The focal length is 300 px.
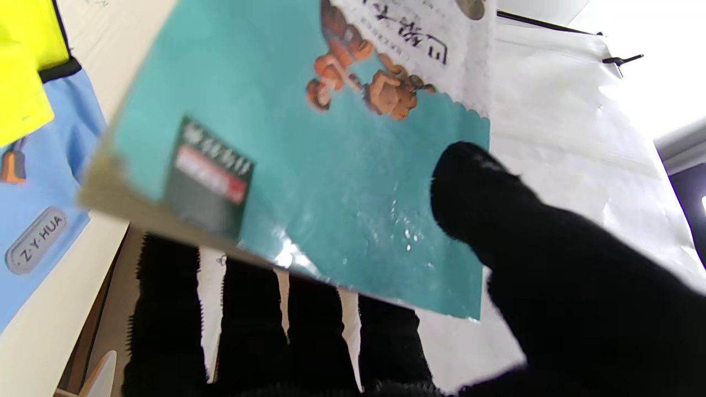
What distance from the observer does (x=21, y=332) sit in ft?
0.875

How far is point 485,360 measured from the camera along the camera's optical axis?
506 millimetres

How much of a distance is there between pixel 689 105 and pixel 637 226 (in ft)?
2.159

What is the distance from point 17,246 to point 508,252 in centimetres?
31.1

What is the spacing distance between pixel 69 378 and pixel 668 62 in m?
1.540

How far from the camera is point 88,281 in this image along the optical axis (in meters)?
0.348

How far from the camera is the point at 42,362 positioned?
298 mm

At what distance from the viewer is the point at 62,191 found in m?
0.249

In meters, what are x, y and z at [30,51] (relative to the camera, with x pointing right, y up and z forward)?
(-0.212, 0.100, 0.200)

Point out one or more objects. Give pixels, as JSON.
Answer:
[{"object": "book", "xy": [309, 165]}]

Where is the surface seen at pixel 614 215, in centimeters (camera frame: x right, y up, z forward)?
(56.9, -3.8, 61.7)

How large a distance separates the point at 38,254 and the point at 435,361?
53.3 cm

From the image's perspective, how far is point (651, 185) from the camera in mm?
651

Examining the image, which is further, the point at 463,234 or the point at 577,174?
the point at 577,174

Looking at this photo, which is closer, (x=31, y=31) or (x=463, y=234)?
(x=463, y=234)

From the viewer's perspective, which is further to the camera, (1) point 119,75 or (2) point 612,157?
(2) point 612,157

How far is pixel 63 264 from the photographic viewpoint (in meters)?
0.304

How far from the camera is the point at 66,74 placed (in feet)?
0.782
